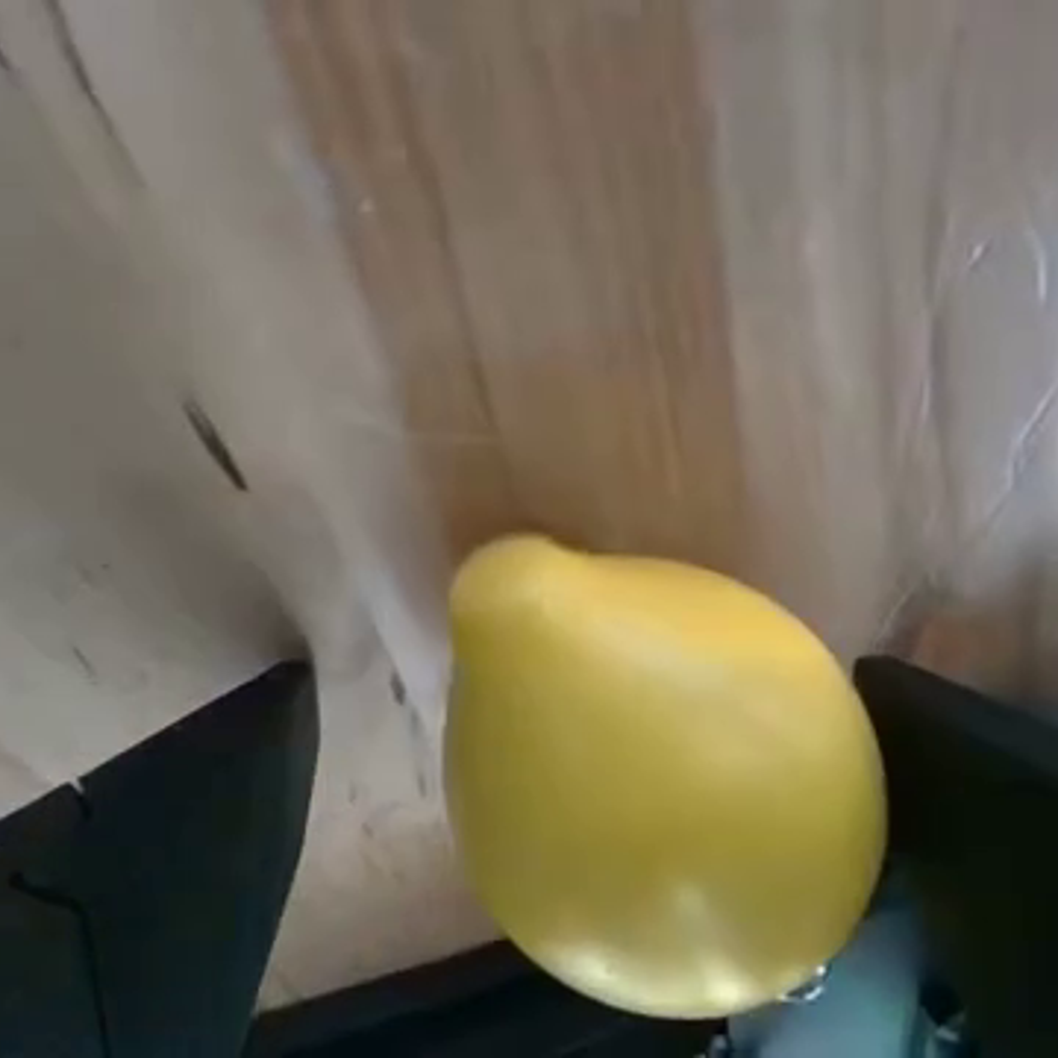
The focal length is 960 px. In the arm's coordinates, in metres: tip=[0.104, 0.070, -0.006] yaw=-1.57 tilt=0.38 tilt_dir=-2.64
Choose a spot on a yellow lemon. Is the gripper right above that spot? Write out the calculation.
Yellow lemon: at (662, 780)
Where the gripper would land: (605, 694)
Error right in the picture ~ -0.001 m
Error up in the picture ~ 0.013 m (measured parallel to the ground, though from here the point appears below the landing spot)
Picture right, in the arm's axes = (cos(yaw), sin(yaw)) = (cos(-1.57), sin(-1.57)) = (0.001, -1.000)
Picture up, in the arm's axes = (-sin(yaw), cos(yaw)) = (1.000, 0.001)
Move = error right * picture right + error up * picture up = -0.001 * (0.001, -1.000) + 0.013 * (1.000, 0.001) = (0.013, 0.001) m
Target = tip + move = (0.104, 0.070) + (0.013, 0.001) = (0.117, 0.071) m
Distance to move = sqrt(0.013**2 + 0.001**2) = 0.013 m
Lined up (within 0.02 m)? 0.013 < 0.02, so yes
